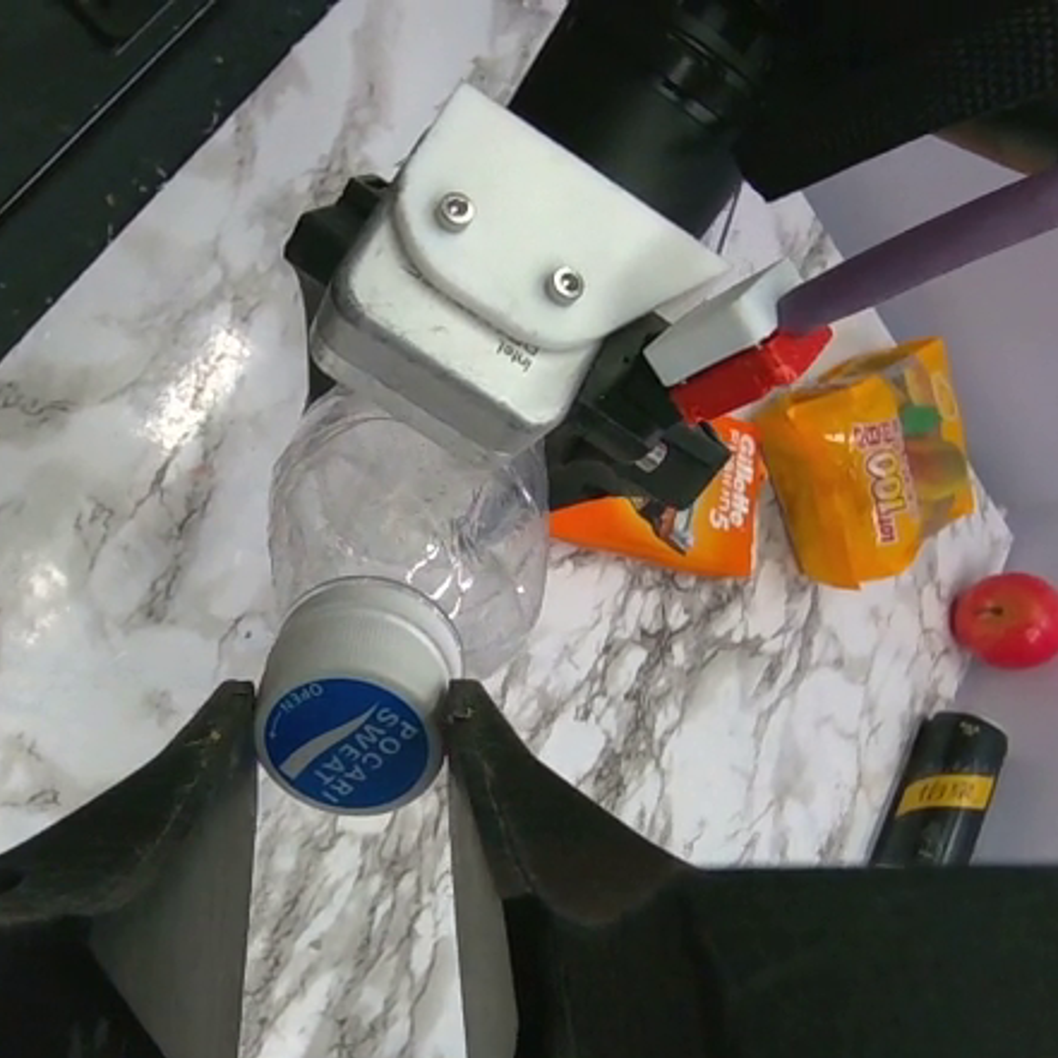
Query: Let's figure out how wide the cap is. Report lengths in millimeters.
Result: 25 mm
